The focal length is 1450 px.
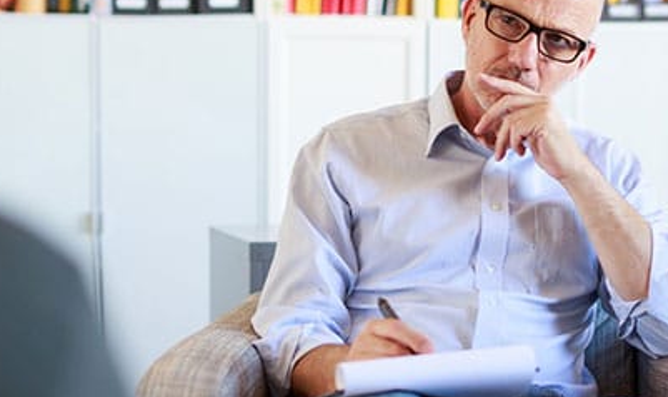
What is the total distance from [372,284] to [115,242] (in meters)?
1.93

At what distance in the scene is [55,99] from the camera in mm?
3781

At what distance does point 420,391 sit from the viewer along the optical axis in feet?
5.58

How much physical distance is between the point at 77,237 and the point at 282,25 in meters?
0.78

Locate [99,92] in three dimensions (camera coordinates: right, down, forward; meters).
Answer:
(-0.62, -0.28, 3.79)

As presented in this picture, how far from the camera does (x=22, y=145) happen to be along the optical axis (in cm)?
378

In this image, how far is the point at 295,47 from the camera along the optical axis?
386 cm

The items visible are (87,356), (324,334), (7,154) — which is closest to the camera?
(87,356)

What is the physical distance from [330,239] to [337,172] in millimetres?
99

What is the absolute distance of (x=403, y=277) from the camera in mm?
1976

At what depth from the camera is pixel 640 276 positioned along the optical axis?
190cm

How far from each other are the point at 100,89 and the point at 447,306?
80.4 inches

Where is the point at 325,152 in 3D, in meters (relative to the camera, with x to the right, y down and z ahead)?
(-0.01, -0.06, 2.03)

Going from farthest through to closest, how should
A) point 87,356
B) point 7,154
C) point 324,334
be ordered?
point 7,154 → point 324,334 → point 87,356

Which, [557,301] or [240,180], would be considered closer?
[557,301]

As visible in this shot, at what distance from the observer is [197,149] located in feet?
12.6

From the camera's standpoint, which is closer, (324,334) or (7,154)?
(324,334)

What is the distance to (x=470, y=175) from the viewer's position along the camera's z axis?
6.65 feet

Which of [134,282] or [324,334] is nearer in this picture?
[324,334]

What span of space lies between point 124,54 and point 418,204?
6.41ft

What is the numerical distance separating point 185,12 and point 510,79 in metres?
1.94

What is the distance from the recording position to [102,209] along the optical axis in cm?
381

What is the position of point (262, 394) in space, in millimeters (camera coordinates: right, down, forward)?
(-92, 252, 1857)
